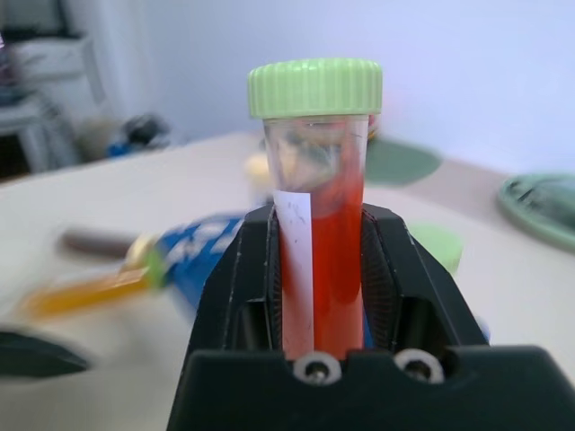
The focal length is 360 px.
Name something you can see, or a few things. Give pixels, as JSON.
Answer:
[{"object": "red test tube", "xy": [314, 180]}]

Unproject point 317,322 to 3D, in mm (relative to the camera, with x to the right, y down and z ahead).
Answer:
(9, 29, 95)

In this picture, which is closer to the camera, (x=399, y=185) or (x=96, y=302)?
(x=96, y=302)

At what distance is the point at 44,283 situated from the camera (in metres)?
0.325

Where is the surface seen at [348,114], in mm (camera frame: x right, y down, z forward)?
(14, -22, 78)

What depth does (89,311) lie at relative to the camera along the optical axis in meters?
0.293

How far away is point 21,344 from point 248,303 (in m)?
0.158

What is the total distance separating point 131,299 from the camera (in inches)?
12.00

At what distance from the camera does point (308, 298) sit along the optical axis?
93 mm

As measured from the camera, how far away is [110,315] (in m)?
0.288

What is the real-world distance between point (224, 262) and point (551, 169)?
23.12 inches

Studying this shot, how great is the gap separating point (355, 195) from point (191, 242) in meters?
0.238

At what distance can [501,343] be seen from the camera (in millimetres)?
256

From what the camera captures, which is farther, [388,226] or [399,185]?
[399,185]

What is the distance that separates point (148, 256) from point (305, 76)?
11.25 inches

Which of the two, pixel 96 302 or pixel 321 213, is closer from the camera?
pixel 321 213

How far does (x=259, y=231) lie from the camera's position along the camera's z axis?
85mm

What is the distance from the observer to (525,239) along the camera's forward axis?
1.264 ft
